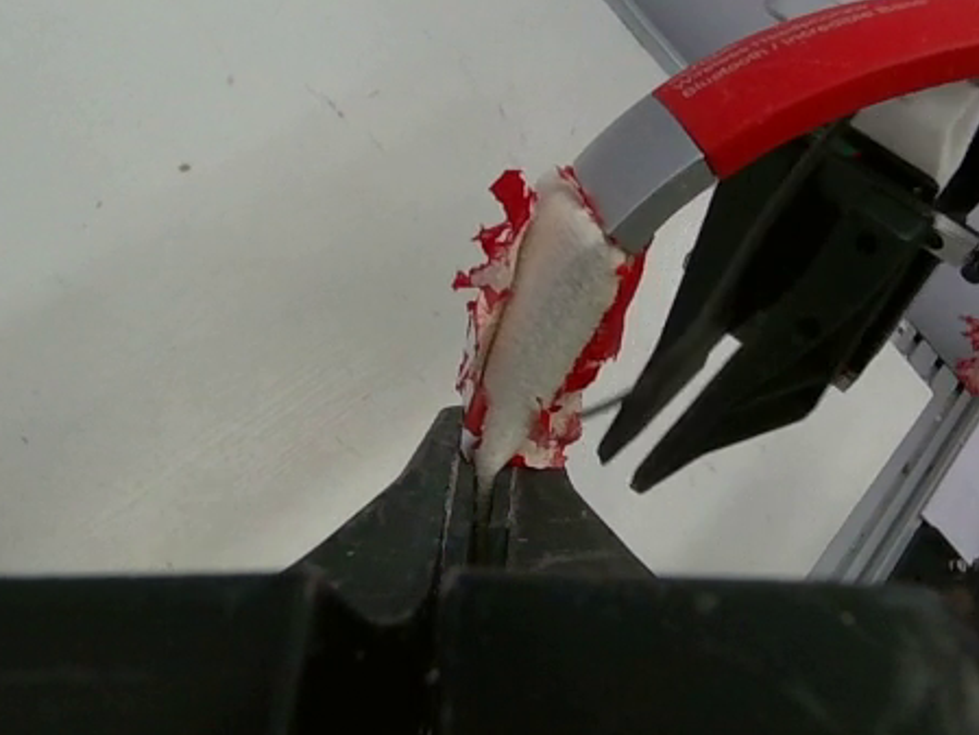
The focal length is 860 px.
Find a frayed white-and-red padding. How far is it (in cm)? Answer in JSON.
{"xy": [554, 284], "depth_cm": 10.7}
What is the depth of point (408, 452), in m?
0.529
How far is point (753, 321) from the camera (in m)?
0.282
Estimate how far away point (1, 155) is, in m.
0.488
